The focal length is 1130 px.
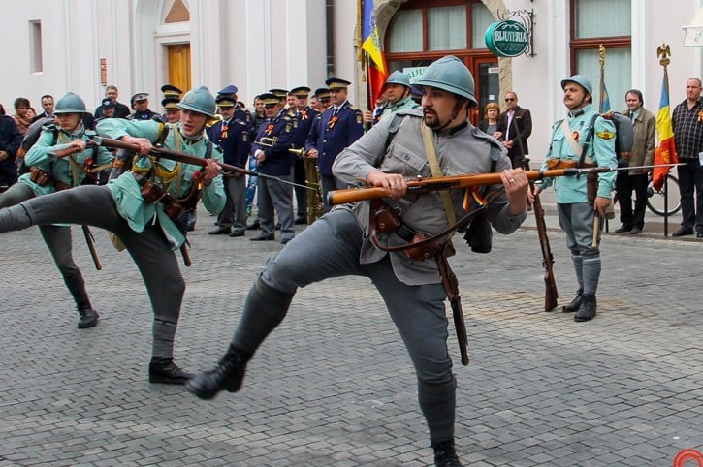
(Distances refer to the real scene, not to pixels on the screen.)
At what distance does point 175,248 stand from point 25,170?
2.83 metres

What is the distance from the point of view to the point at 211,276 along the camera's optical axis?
38.1 feet

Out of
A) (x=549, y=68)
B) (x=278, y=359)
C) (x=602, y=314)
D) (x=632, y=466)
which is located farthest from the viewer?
(x=549, y=68)

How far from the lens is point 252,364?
7430 millimetres

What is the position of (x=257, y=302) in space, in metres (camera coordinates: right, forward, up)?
(-0.44, 5.31, -0.32)

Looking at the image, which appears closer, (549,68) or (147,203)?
(147,203)

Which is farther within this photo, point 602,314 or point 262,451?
point 602,314

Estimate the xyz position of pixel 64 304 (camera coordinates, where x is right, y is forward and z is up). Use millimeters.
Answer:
(-2502, 9940, -621)

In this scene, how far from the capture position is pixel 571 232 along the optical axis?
8.94 metres

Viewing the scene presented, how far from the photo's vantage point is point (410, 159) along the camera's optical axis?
17.1 ft

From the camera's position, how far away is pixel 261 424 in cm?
606

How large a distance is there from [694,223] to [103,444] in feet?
33.4

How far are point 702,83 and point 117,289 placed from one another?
30.3 feet

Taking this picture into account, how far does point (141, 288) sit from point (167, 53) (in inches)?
619

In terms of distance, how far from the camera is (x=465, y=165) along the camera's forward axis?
5203 mm

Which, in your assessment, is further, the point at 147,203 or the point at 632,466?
the point at 147,203

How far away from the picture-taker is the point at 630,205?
14670 mm

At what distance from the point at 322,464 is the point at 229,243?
30.6ft

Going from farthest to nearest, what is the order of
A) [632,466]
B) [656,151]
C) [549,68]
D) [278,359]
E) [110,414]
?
1. [549,68]
2. [656,151]
3. [278,359]
4. [110,414]
5. [632,466]

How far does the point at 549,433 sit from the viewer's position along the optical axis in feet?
19.1

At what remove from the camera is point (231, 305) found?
9785 millimetres

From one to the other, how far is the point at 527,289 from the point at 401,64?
11117 mm

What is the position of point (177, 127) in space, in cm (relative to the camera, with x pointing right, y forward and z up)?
(-111, 728, 68)
